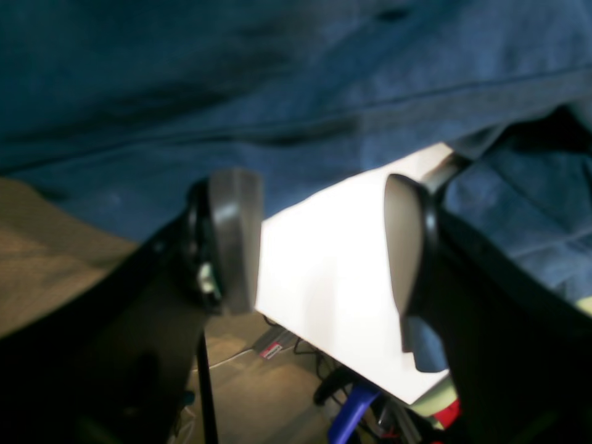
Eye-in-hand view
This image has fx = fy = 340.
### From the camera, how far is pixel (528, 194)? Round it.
Around 15 cm.

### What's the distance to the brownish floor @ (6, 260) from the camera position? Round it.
78 cm.

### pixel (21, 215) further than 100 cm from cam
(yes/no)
no

